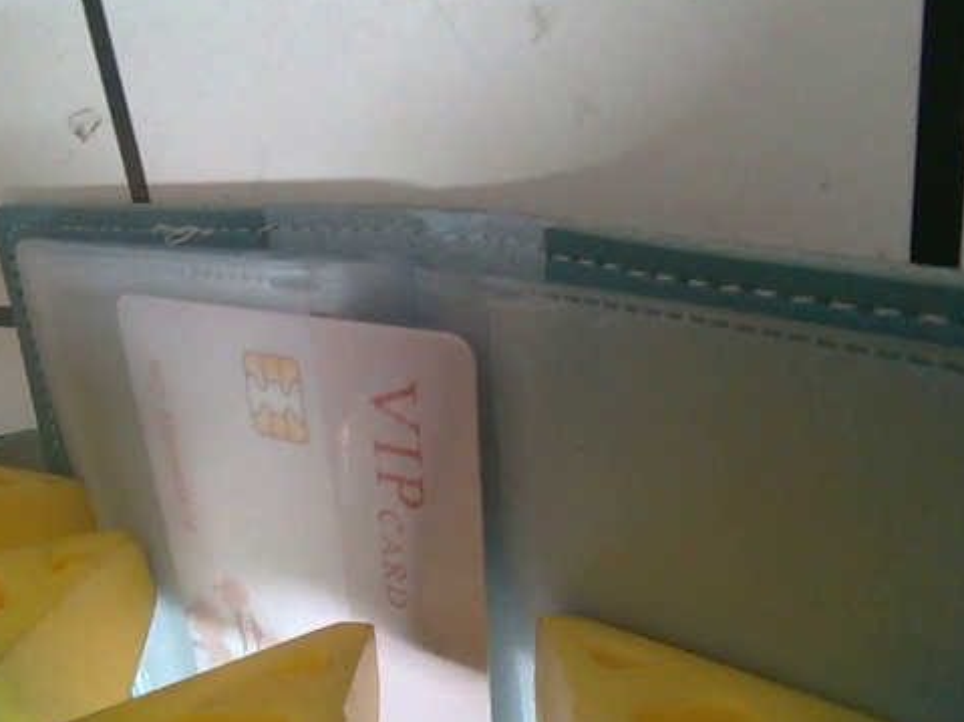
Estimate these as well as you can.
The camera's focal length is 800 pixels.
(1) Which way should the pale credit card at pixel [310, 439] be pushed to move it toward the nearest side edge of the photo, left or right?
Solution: left
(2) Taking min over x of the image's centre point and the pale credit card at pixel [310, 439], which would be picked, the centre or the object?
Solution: the object
